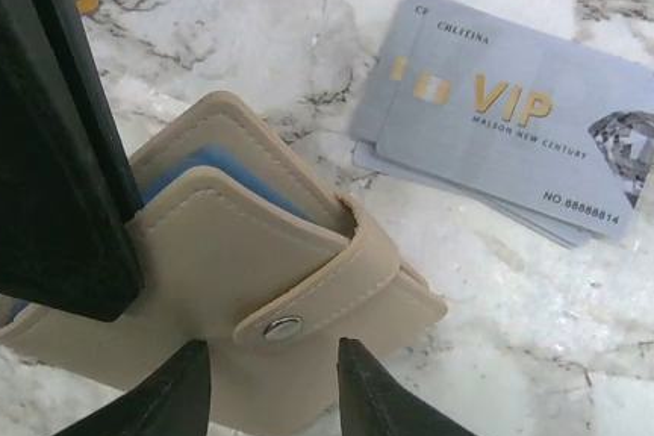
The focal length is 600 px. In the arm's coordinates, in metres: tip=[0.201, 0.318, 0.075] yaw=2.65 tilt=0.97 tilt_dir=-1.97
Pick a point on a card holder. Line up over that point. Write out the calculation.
Card holder: pixel (250, 277)
Where the gripper would land: (271, 355)
Error right in the image ~ 0.000 m
Error up in the image ~ 0.018 m
Image right, in the arm's axes = (cos(yaw), sin(yaw)) = (cos(2.65), sin(2.65)) = (-0.882, 0.472)
Image up, in the arm's axes = (-sin(yaw), cos(yaw)) = (-0.472, -0.882)
Move = error right * image right + error up * image up = 0.000 * (-0.882, 0.472) + 0.018 * (-0.472, -0.882) = (-0.008, -0.016) m
Goal = tip + move = (0.201, 0.318) + (-0.008, -0.016) = (0.193, 0.302) m
Length of the move = sqrt((-0.008)**2 + (-0.016)**2) = 0.018 m
Lined up already (within 0.02 m)? 0.018 < 0.02, so yes
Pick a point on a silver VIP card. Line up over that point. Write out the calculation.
Silver VIP card: pixel (515, 114)
Where the gripper would land: (271, 355)
Error right in the image ~ 0.073 m
Error up in the image ~ 0.078 m
Image right, in the arm's axes = (cos(yaw), sin(yaw)) = (cos(2.65), sin(2.65)) = (-0.882, 0.472)
Image up, in the arm's axes = (-sin(yaw), cos(yaw)) = (-0.472, -0.882)
Move = error right * image right + error up * image up = 0.073 * (-0.882, 0.472) + 0.078 * (-0.472, -0.882) = (-0.101, -0.034) m
Goal = tip + move = (0.201, 0.318) + (-0.101, -0.034) = (0.100, 0.284) m
Length of the move = sqrt((-0.101)**2 + (-0.034)**2) = 0.107 m
Lined up already (within 0.02 m)? 0.107 >= 0.02, so no
